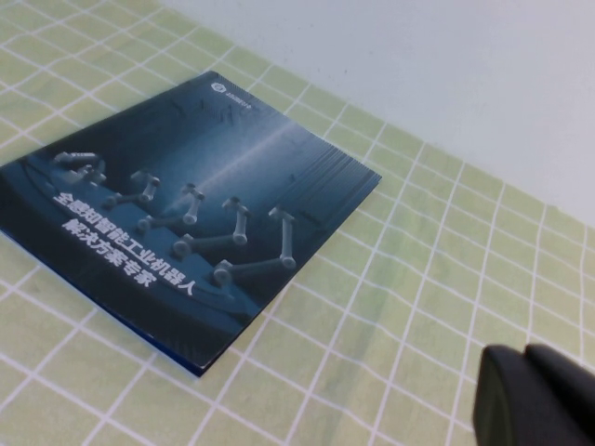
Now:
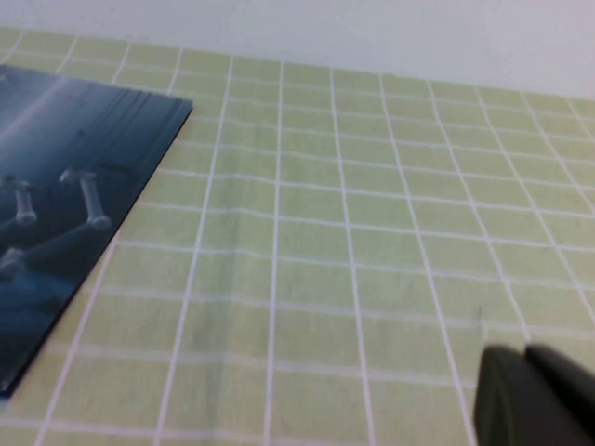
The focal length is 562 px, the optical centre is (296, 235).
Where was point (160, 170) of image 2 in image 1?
[339, 231]
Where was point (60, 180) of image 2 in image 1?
[269, 215]
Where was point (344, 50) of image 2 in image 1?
[522, 172]
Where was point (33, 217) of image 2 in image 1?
[245, 240]
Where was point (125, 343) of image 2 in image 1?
[279, 366]
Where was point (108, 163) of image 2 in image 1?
[304, 212]
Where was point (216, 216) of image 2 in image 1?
[369, 287]
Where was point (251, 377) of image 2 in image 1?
[357, 433]
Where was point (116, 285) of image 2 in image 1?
[285, 318]
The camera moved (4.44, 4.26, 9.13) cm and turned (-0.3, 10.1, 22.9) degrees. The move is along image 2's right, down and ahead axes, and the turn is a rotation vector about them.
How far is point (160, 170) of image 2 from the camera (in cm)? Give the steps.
In image 1: (339, 231)
Lens distortion: small
Without the rotation = (339, 231) rotated by (0.3, -10.1, -22.9) degrees = (237, 231)
Parallax in x = 237 - 160 = 77 px
Pixels from centre = 237 - 296 = -59 px
Depth = (focal length · move right - pixels from centre · move ahead) / parallax = (562 · 4.44 - (-59) · 9.13) / 77 = (2495.28 - (-538.67)) / 77 = 3033.95 / 77 = 39.4 cm
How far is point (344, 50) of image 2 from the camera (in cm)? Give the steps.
In image 1: (522, 172)
Lens distortion: small
Without the rotation = (522, 172) rotated by (0.3, -10.1, -22.9) degrees = (376, 112)
Parallax in y = 112 - 50 = 62 px
Pixels from centre = 112 - 235 = -123 px
Depth = (focal length · move down - pixels from centre · move ahead) / parallax = (562 · 4.26 - (-123) · 9.13) / 62 = (2394.12 - (-1122.99)) / 62 = 3517.11 / 62 = 56.7 cm
